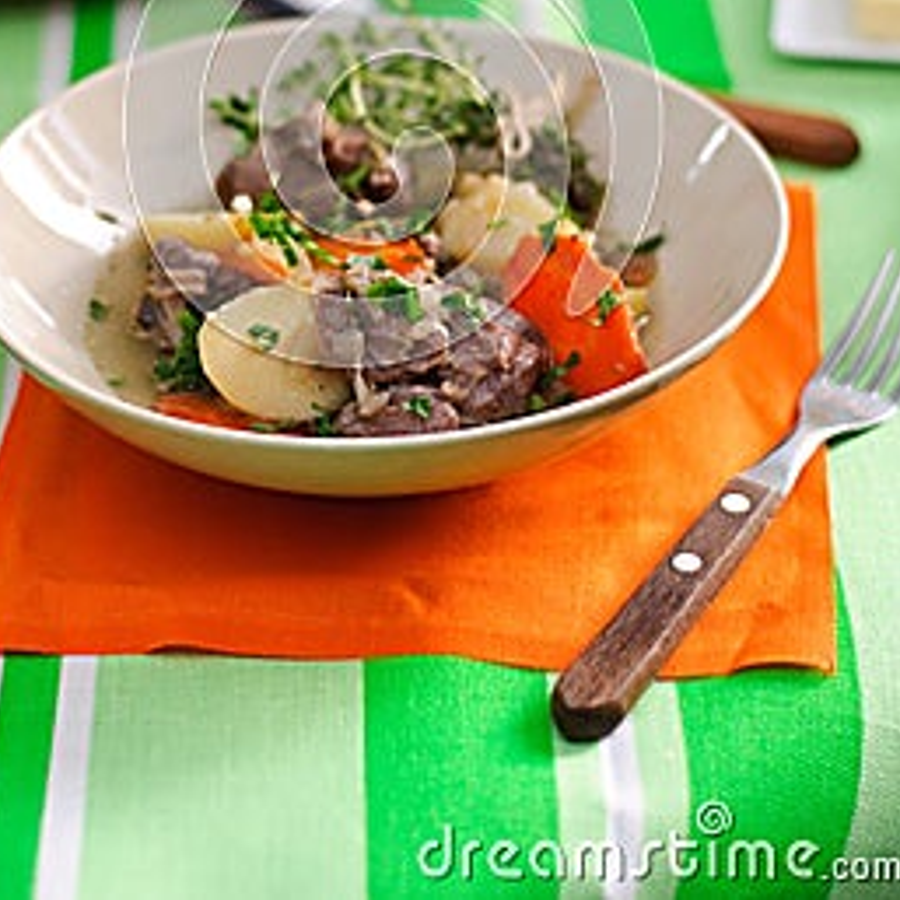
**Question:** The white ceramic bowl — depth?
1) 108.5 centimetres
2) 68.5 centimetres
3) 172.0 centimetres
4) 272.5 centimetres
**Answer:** 1

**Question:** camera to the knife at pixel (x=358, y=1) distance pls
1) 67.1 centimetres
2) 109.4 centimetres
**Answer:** 2

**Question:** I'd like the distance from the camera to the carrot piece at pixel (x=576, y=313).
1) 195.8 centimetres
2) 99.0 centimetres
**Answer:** 2

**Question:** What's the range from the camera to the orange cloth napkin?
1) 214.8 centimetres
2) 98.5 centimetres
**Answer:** 2

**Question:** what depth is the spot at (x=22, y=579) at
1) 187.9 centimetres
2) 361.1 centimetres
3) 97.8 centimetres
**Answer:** 3

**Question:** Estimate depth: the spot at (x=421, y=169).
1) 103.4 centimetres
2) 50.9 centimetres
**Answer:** 1

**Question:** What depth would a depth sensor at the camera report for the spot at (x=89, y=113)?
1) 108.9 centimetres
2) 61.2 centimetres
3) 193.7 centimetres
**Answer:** 1

